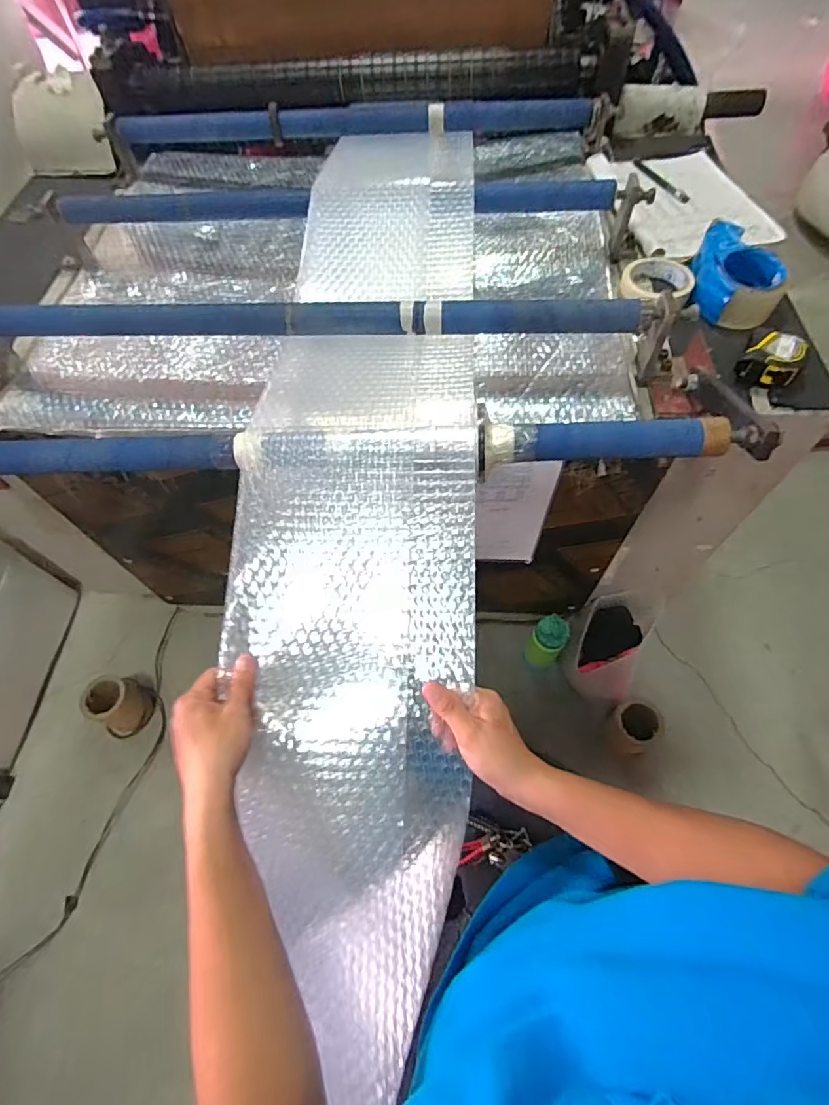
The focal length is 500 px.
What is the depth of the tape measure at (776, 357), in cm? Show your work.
Edges: (737, 361), (806, 360)
Physical span ≈ 8.4 cm
Span in the image = √((806 - 737)² + (361 - 360)²) = 69 px
Distance from the camera = focal length · physical span / span in the image = 500 · 8.4 / 69 = 60.9 cm
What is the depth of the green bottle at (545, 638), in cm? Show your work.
Edges: (548, 615), (548, 666)
Physical span ≈ 11.6 cm
Span in the image = 666 - 615 = 51 px
Distance from the camera = focal length · physical span / span in the image = 500 · 11.6 / 51 = 113.7 cm
